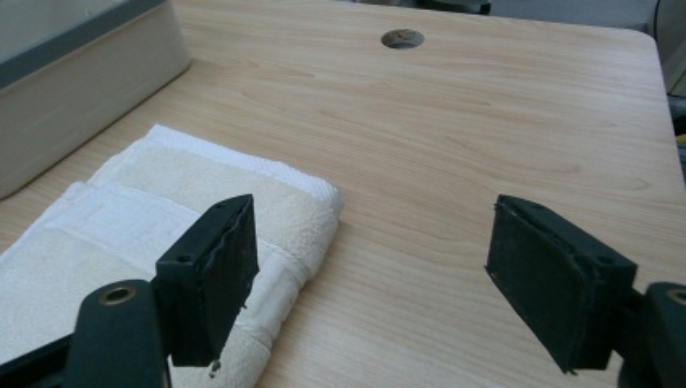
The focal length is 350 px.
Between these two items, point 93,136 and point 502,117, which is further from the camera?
point 93,136

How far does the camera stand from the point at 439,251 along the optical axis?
0.709 feet

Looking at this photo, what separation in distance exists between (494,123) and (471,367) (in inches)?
7.73

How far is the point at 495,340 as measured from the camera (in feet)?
0.588

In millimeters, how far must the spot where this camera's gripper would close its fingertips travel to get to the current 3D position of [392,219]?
125

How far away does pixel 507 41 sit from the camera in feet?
1.232

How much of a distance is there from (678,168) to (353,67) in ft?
0.914

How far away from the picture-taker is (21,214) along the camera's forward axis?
267 mm

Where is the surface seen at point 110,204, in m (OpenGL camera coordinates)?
(-0.141, -0.006, -0.214)

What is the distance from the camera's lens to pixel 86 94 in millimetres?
300

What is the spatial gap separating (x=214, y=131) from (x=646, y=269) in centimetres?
32.5

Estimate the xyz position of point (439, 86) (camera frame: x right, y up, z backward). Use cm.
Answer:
(9.2, 10.2, -33.1)

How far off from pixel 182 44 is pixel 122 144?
0.130 meters

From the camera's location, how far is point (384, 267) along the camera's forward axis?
212 mm

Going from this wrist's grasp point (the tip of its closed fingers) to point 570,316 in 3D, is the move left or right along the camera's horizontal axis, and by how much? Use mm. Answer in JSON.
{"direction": "right", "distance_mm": 36}

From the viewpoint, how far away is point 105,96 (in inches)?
12.42

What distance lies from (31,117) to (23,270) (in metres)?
0.150

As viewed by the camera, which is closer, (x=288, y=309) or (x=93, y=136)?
(x=288, y=309)

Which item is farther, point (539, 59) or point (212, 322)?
point (539, 59)

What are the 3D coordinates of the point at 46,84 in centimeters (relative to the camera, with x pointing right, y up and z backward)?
(-22.9, 8.6, -27.0)

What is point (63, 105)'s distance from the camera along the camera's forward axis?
0.943 ft

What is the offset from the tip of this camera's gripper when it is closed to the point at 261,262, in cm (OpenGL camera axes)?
(-5.1, -2.7, -6.9)

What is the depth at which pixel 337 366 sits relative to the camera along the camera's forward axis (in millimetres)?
178

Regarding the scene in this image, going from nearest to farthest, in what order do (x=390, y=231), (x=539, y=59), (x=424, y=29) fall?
(x=390, y=231)
(x=539, y=59)
(x=424, y=29)

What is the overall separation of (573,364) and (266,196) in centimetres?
16.5

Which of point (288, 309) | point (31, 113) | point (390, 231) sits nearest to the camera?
point (288, 309)

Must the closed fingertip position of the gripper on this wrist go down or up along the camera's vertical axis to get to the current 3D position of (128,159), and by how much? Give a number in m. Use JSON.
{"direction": "up", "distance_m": 0.033}
